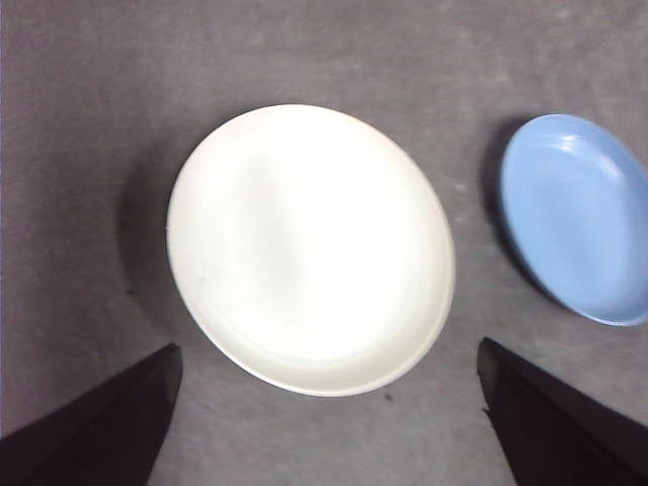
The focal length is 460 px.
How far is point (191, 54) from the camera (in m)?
0.347
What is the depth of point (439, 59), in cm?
44.1
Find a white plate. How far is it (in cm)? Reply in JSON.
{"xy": [311, 248], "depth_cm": 33.4}
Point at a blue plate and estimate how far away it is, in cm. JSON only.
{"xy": [579, 218], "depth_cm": 43.9}
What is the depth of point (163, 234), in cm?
30.1
